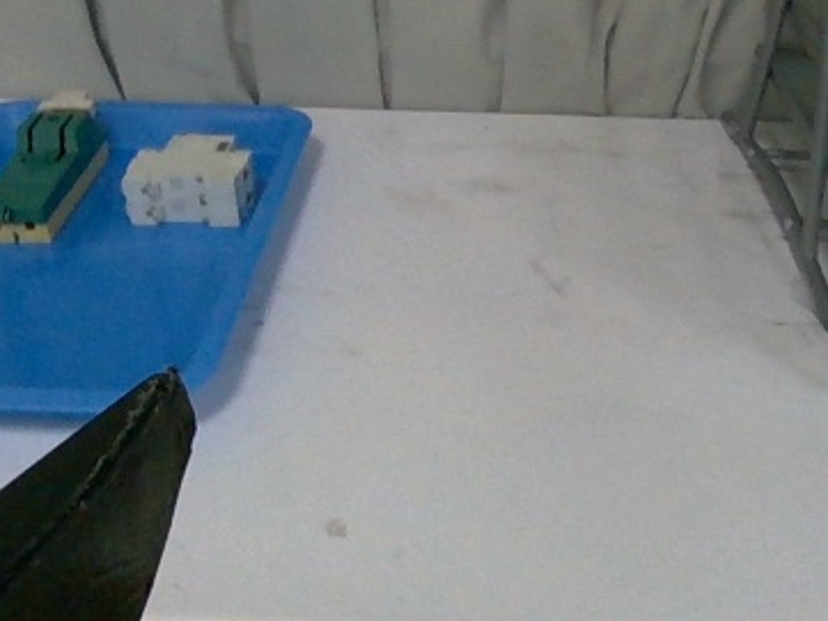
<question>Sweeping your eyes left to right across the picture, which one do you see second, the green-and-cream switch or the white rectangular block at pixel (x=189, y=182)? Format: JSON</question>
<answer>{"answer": "the white rectangular block"}</answer>
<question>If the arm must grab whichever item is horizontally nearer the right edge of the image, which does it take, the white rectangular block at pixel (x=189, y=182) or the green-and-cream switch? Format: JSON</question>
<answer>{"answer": "the white rectangular block"}</answer>
